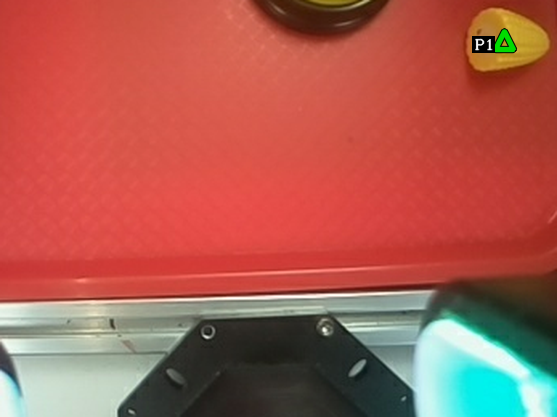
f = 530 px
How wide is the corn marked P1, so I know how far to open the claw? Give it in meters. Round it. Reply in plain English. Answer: The corn marked P1 is roughly 0.04m across.
